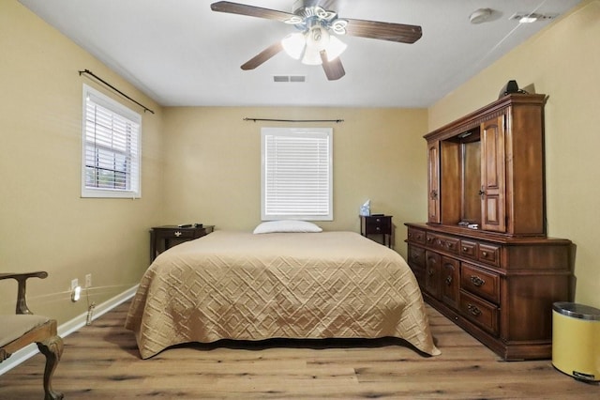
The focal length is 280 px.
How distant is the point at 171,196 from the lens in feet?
13.2

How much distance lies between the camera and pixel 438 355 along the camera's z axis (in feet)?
6.75

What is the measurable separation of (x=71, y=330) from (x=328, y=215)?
3046 mm

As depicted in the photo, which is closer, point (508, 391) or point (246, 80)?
point (508, 391)

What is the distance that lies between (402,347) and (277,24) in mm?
2719

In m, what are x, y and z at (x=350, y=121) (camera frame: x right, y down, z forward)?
(0.74, -1.16, 4.10)

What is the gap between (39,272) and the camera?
1621 mm

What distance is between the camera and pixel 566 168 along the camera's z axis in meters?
2.06

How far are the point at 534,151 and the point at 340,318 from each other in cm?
201

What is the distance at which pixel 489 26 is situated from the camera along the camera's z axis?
2.21 meters

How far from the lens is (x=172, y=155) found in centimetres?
404

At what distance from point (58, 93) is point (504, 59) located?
4.01 metres

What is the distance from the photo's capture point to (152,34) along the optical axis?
2.31 m

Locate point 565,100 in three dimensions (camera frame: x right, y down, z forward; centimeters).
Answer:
(198, -74, 206)

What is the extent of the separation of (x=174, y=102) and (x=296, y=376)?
3707 millimetres

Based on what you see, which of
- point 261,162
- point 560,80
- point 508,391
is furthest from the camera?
point 261,162

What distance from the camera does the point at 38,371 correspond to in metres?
1.86

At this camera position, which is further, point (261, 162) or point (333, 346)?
point (261, 162)

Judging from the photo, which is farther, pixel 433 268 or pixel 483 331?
pixel 433 268

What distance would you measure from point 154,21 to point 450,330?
11.7 feet

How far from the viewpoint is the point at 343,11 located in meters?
2.05

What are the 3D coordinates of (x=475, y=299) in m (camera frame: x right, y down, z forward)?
(1.45, 0.82, 2.29)

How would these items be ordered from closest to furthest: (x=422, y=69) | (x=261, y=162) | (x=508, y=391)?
(x=508, y=391)
(x=422, y=69)
(x=261, y=162)
